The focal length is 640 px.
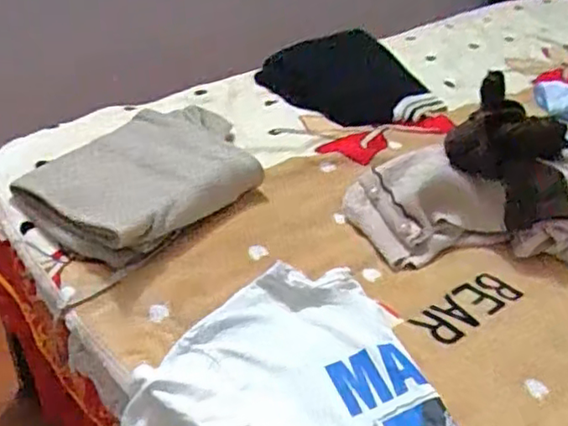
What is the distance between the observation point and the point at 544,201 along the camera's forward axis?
82.7 cm

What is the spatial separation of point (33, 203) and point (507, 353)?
0.634m

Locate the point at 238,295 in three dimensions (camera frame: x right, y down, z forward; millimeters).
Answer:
(-54, 98, 751)

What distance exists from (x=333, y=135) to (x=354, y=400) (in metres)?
0.568

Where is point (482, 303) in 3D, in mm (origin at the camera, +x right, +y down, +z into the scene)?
(237, 108, 776)

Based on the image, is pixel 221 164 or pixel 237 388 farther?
pixel 221 164

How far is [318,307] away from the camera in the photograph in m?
0.742

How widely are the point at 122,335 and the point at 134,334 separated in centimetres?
1.4

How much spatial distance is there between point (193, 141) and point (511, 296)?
0.495 m

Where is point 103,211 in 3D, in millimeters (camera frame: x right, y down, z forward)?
(-245, -2, 857)

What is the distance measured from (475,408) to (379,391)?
0.325 feet

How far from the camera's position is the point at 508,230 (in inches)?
32.99

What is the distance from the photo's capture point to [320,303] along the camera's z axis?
745mm

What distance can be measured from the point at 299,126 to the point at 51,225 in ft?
1.618

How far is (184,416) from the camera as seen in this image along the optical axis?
0.619 m

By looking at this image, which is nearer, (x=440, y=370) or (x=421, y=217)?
(x=440, y=370)

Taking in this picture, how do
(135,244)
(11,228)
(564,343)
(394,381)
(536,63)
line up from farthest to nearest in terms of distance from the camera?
(536,63) → (11,228) → (135,244) → (564,343) → (394,381)

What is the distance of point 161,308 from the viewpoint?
762 mm

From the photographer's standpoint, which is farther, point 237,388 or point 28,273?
point 28,273

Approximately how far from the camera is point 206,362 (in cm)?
69.7

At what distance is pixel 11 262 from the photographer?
0.901 metres

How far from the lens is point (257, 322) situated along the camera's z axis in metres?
0.732

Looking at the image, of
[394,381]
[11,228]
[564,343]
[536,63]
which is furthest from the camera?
[536,63]
